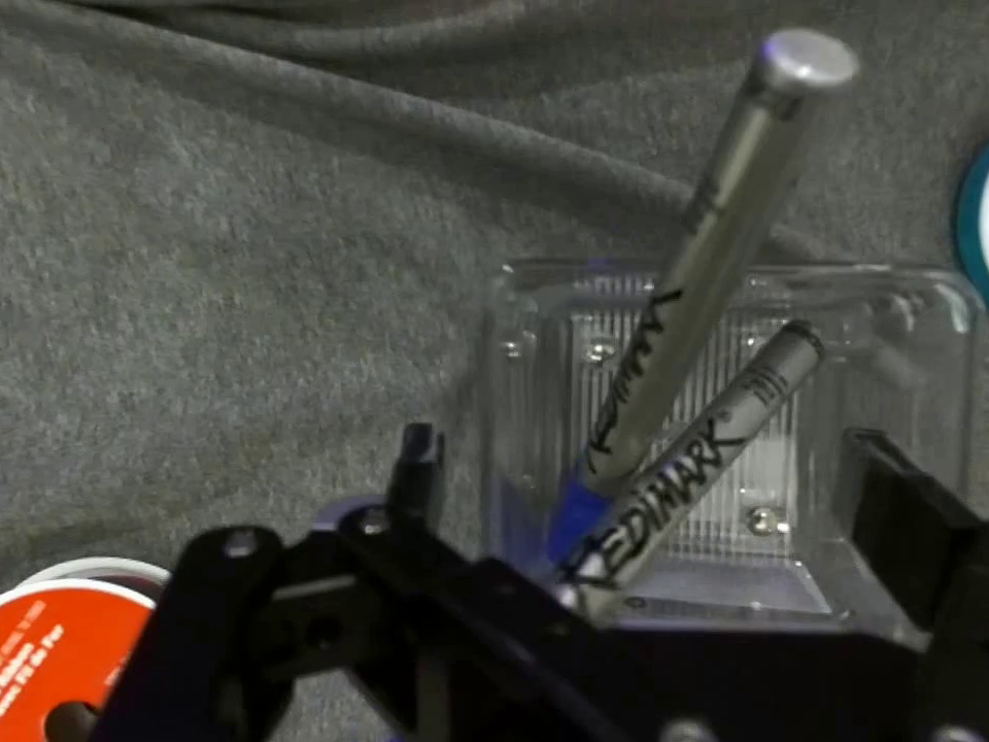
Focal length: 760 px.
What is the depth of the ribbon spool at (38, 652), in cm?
25.3
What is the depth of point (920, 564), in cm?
13.1
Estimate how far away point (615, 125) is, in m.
0.251
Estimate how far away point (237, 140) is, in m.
0.246
